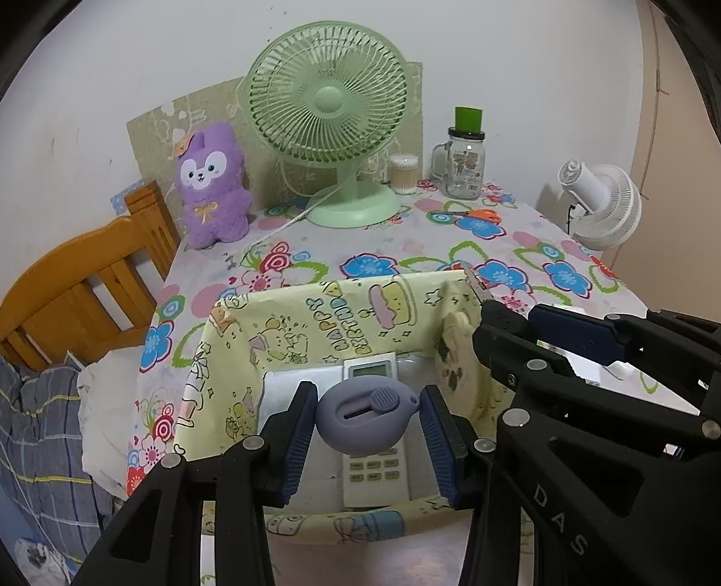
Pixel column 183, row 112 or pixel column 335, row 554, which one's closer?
Pixel column 335, row 554
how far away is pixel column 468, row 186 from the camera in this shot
499 mm
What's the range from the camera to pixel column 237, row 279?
378 mm
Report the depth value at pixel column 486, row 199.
528 mm
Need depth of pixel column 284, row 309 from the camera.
200 mm
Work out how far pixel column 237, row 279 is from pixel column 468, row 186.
443 mm
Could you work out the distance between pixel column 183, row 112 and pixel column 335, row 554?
653 mm
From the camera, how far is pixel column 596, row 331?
88 mm
